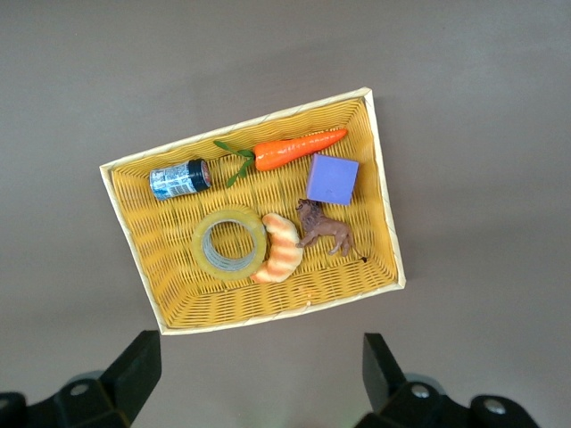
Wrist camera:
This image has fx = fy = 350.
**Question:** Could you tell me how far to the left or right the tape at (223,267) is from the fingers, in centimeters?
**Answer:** With respect to the gripper tips, the lateral displacement of the tape at (223,267) is 8.5 centimeters left.

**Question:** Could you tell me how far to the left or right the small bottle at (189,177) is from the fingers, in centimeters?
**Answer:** With respect to the gripper tips, the lateral displacement of the small bottle at (189,177) is 12.7 centimeters left.

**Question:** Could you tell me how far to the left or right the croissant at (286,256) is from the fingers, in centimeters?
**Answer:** With respect to the gripper tips, the lateral displacement of the croissant at (286,256) is 1.3 centimeters right.

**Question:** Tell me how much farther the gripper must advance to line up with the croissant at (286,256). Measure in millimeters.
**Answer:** Depth-wise, along the approach, the croissant at (286,256) lies in front of the fingers by 365 millimeters.

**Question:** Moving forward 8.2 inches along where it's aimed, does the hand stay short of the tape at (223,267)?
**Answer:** yep

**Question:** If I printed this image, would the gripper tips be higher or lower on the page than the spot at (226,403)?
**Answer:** In the image, the gripper tips appear higher than the spot at (226,403).

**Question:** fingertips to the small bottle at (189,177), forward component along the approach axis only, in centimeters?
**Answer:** Depth-wise, along the approach, the small bottle at (189,177) lies in front of the fingers by 34.4 centimeters.

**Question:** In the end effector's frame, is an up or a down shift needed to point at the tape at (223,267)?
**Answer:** To aim directly at the tape at (223,267), the end effector must shift, in its own frame, down.

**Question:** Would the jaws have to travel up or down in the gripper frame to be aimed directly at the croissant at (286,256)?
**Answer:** To aim directly at the croissant at (286,256), the end effector must shift, in its own frame, down.

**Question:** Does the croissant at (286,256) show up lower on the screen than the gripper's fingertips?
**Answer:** Nope.

